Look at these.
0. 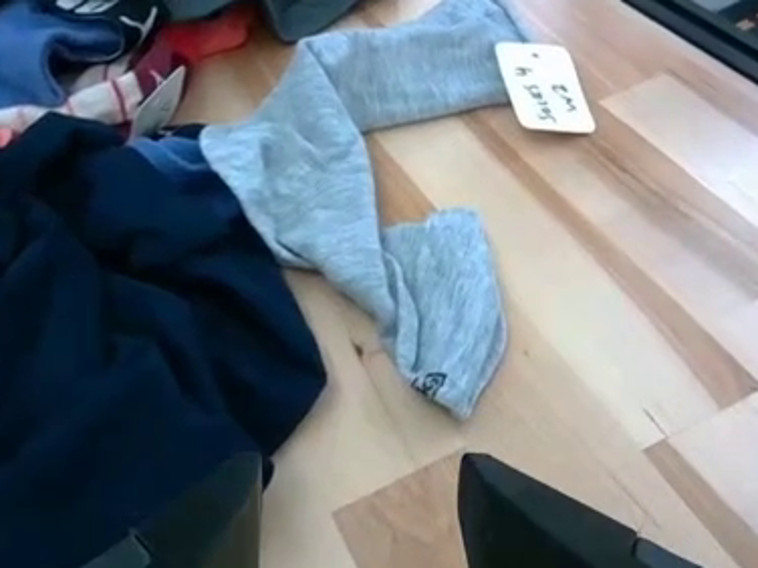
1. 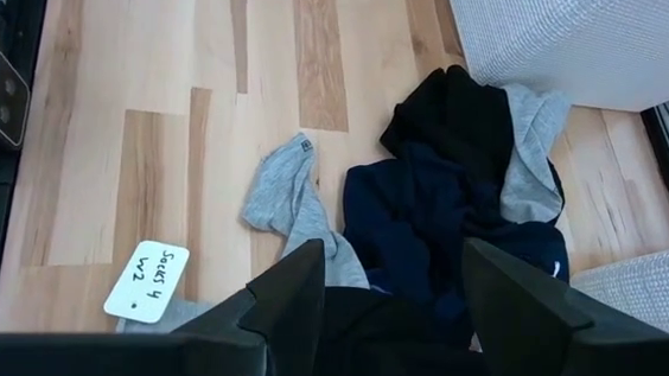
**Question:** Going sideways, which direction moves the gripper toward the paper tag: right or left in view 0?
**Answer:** right

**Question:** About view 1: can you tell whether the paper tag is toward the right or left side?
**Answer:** left

